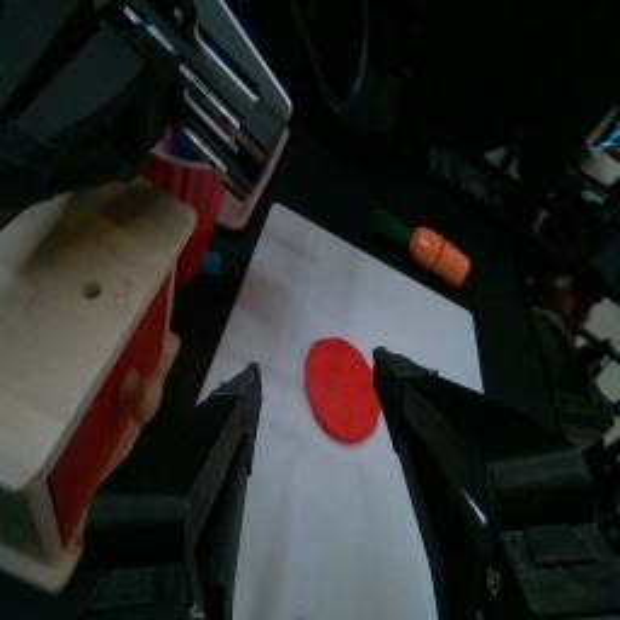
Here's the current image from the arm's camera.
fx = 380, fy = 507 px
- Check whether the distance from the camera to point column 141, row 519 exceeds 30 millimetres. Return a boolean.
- True
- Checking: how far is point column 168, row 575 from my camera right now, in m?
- 0.069 metres
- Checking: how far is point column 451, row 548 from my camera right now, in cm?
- 10.2 centimetres
